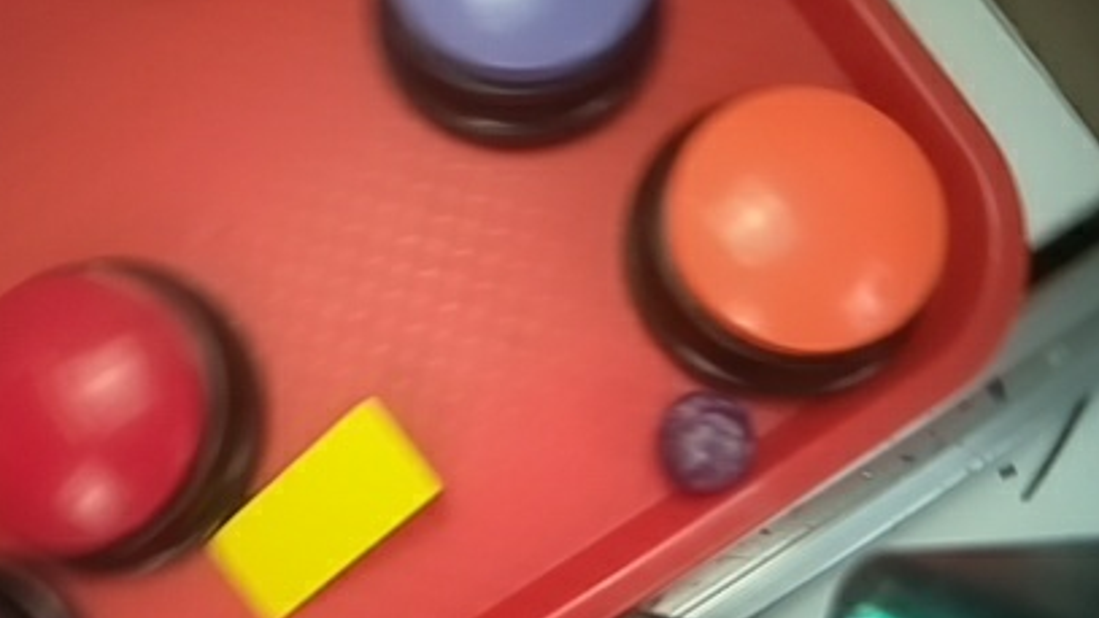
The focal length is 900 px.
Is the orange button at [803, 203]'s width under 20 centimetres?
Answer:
Yes
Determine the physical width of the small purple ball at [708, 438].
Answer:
It's about 2.4 centimetres across.
